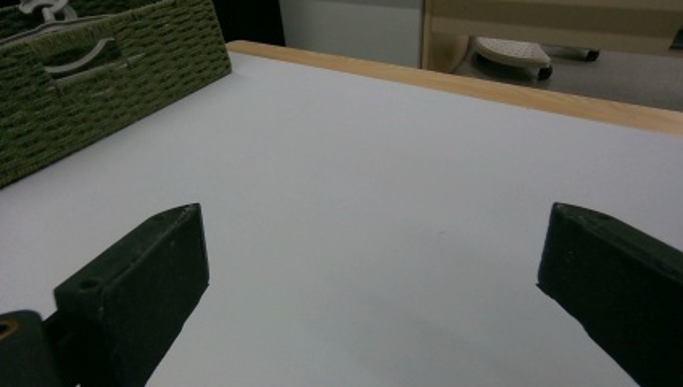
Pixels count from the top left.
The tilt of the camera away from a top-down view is 48°.
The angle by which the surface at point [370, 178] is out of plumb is 90°.
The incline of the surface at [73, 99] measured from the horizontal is 86°.
